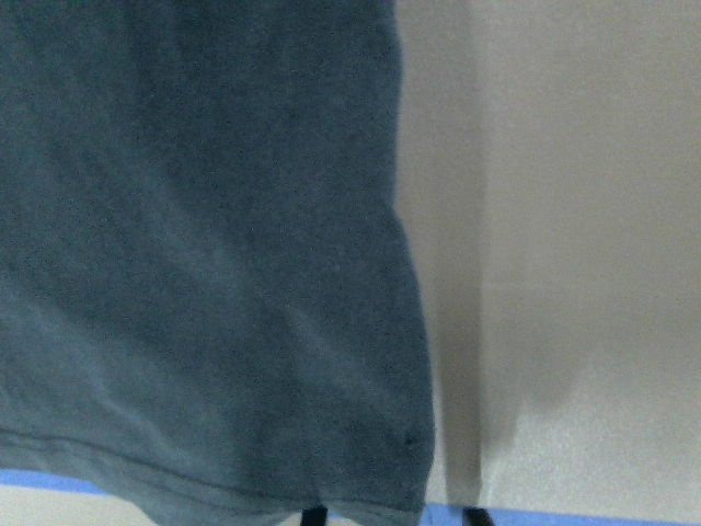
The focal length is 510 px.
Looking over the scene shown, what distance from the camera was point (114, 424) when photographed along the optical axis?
15.8 centimetres

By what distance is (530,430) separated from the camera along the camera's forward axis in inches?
5.54

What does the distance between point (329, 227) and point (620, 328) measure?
7.6 centimetres

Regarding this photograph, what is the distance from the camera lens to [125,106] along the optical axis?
122 millimetres

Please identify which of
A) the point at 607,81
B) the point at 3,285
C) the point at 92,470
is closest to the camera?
the point at 607,81

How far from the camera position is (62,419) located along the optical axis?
0.162m

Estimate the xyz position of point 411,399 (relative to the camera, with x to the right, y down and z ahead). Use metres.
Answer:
(0.016, 0.037, 0.137)

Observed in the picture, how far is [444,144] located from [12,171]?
0.113 metres

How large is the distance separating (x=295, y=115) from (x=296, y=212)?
0.023m

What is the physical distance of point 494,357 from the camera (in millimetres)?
134

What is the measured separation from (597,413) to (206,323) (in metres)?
0.109

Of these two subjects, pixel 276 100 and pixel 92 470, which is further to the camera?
pixel 92 470

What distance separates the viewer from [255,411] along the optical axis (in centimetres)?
14.7

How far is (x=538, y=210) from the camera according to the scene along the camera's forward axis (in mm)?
117

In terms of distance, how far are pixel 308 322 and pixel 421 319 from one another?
2.9 centimetres

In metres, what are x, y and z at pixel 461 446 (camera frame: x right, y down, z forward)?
(0.032, 0.054, 0.147)

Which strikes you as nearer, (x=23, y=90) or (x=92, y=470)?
(x=23, y=90)

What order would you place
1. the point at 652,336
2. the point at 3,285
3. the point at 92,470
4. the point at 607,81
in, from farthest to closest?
1. the point at 92,470
2. the point at 3,285
3. the point at 652,336
4. the point at 607,81

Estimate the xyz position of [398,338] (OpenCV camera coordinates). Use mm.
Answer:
(12, 20, 132)

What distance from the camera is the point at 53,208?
0.446ft

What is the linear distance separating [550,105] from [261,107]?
0.210 ft

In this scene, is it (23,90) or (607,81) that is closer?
(607,81)

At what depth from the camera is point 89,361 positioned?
14.8 cm
